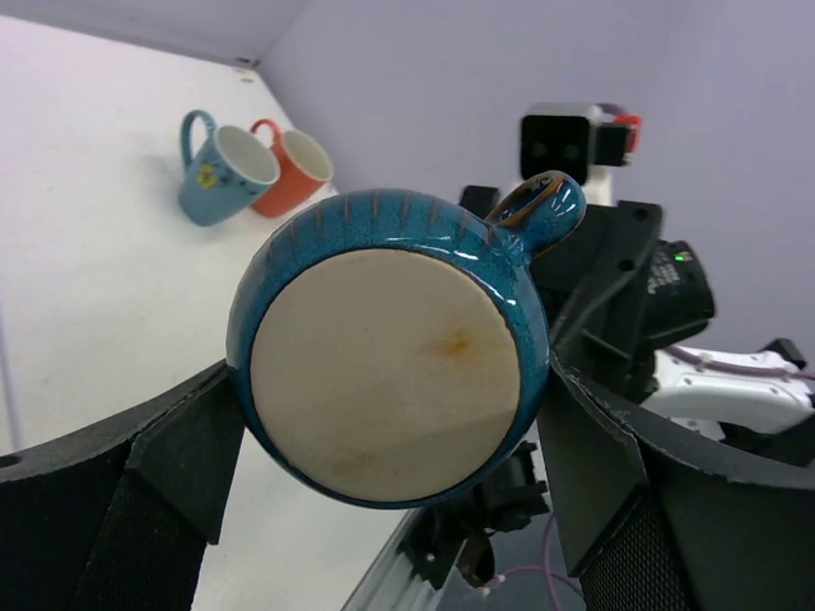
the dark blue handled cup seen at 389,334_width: 78 mm
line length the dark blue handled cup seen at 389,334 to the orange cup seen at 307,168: 613 mm
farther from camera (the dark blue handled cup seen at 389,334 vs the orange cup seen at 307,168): the orange cup
